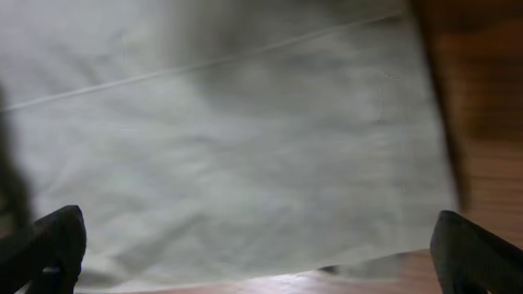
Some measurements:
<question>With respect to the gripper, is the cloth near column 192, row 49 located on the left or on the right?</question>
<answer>left</answer>
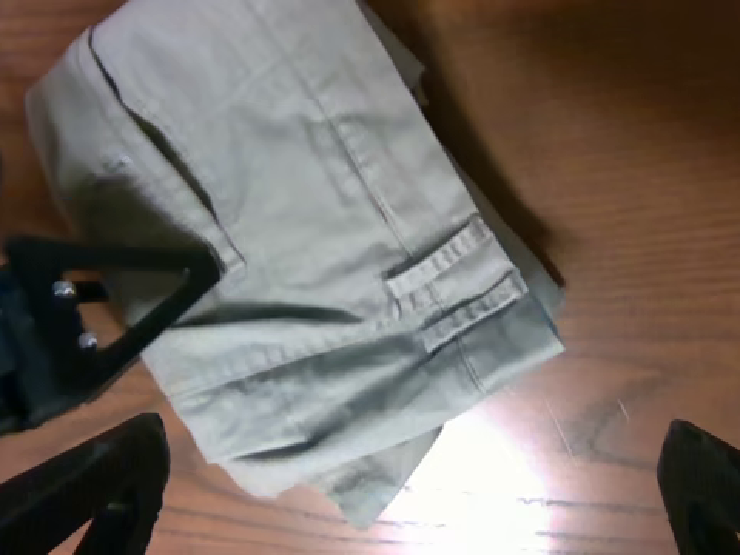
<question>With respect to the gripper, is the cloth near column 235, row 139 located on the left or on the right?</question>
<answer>left</answer>
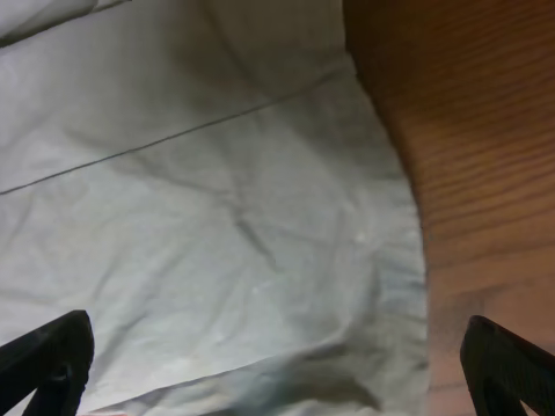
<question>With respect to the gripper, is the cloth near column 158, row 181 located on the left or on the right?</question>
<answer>left</answer>
